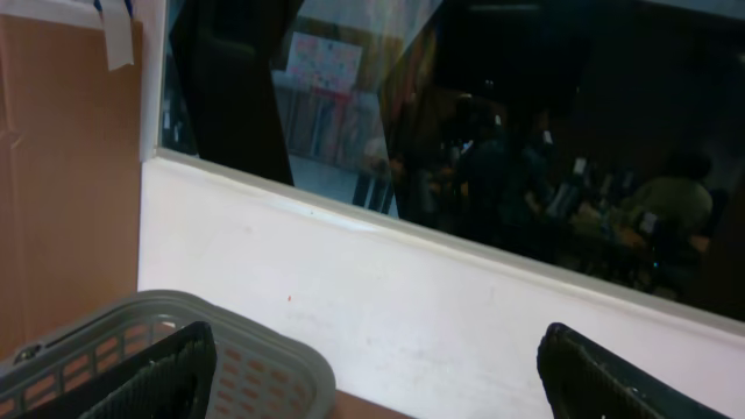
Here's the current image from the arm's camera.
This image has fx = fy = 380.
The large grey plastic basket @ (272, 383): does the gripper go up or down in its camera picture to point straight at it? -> down
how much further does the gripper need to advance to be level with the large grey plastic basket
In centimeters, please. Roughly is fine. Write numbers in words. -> twenty-six centimetres
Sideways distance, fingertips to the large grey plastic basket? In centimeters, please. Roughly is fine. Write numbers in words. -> left thirteen centimetres
